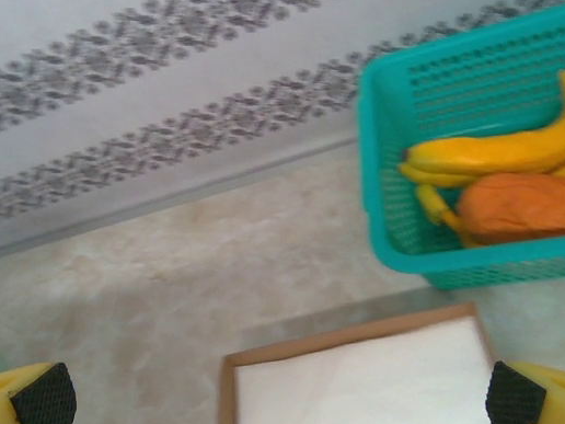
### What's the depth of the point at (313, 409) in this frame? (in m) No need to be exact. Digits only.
0.34

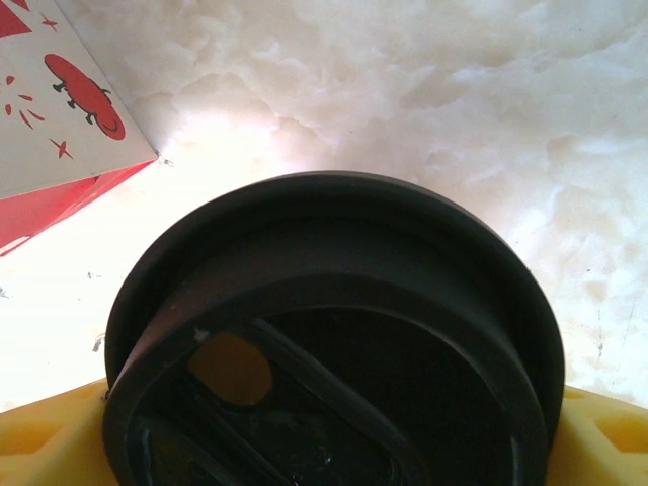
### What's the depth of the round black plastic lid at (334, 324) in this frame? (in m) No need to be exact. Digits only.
0.06

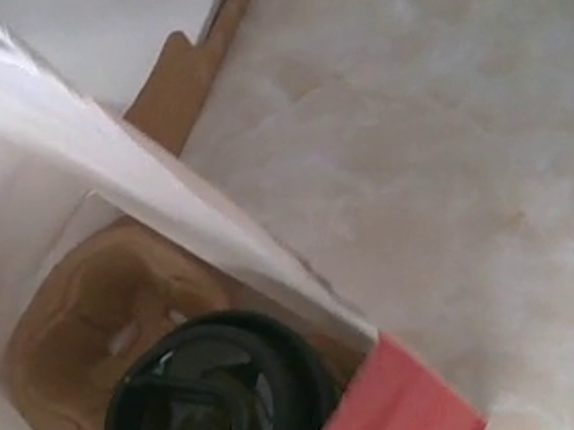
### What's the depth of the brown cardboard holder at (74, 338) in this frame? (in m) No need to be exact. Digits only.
0.39

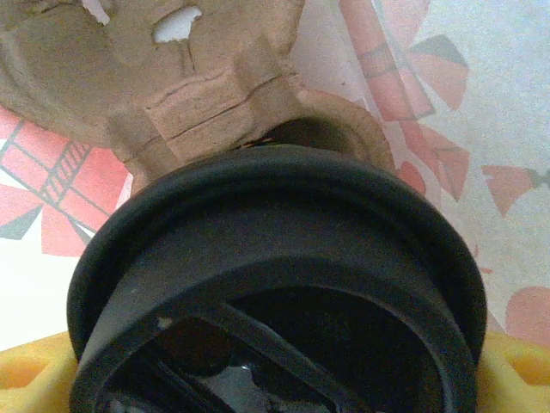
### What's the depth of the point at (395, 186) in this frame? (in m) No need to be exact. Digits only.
0.07

